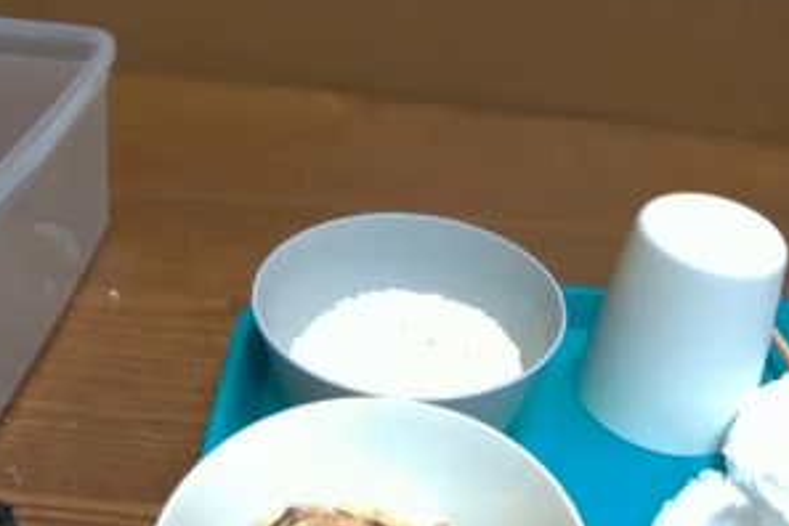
Longest visible extent of the matte cylindrical cup at (684,330) (centimeters)? Answer in a sentence.
It's about 10.1 cm long.
Is the matte cylindrical cup at (684,330)'s width bigger than 20 cm?
no
